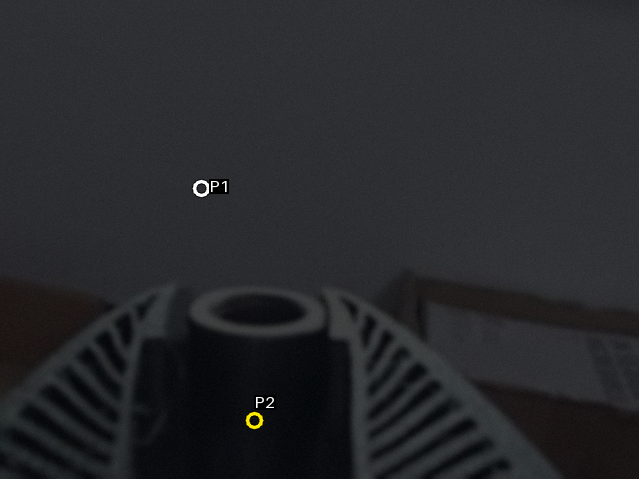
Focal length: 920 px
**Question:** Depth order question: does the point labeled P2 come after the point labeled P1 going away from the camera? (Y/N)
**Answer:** N

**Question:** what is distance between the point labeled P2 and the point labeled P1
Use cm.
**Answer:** roughly 38.4 cm

